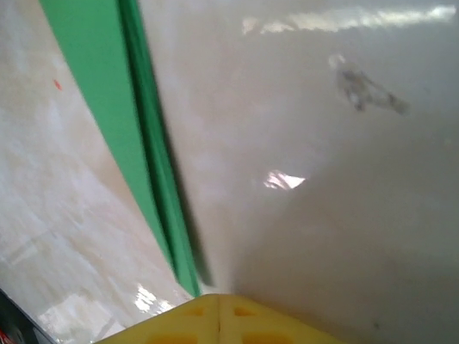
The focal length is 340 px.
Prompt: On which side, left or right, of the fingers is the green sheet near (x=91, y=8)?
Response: left

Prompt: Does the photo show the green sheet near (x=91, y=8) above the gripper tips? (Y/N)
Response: Y

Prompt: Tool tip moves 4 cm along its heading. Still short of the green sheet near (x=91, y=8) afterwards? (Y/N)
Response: N

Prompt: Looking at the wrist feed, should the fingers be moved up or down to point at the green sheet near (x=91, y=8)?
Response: up

